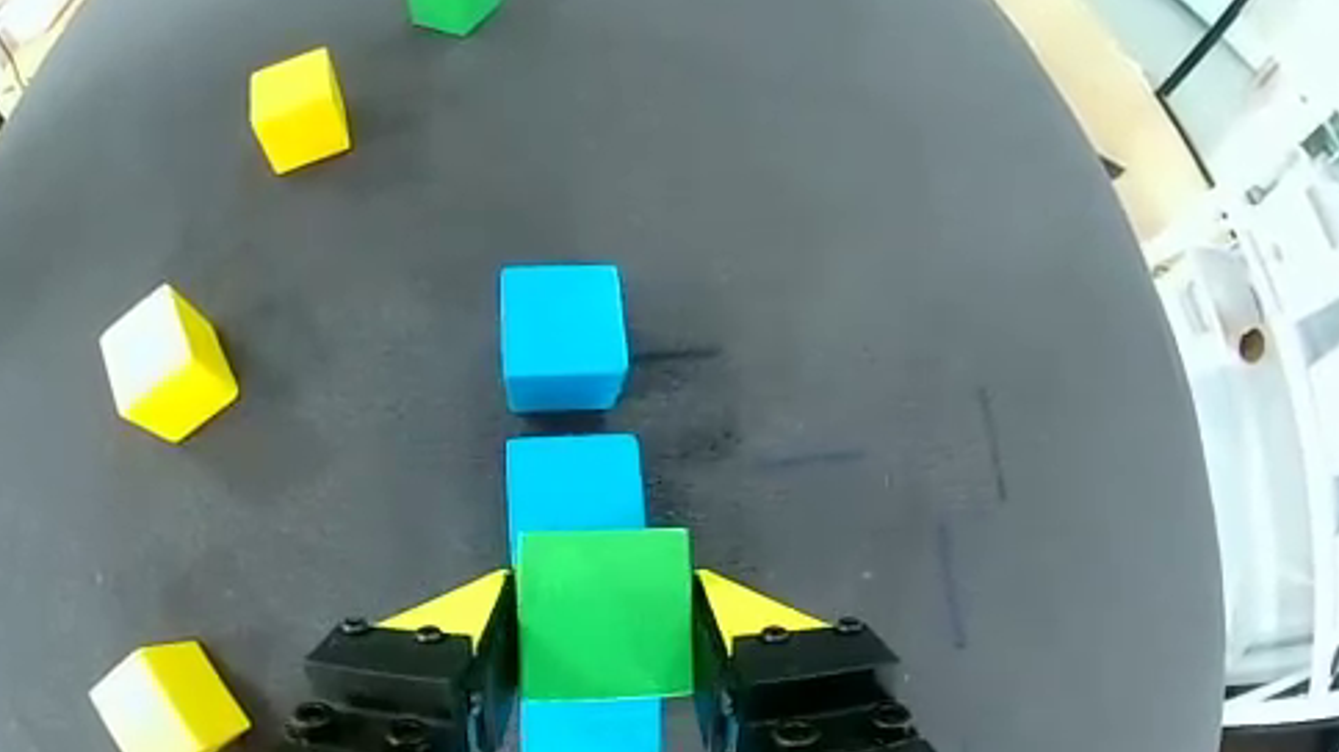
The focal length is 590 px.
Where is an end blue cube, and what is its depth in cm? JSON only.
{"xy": [565, 352], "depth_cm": 13.6}
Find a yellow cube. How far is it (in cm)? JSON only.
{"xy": [172, 380], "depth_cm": 12.3}
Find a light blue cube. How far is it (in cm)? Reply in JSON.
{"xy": [560, 731], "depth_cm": 10.4}
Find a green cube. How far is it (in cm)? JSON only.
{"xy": [601, 595], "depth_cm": 8.9}
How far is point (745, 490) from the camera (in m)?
0.156
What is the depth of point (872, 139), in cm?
21.1
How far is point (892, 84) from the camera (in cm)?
22.7
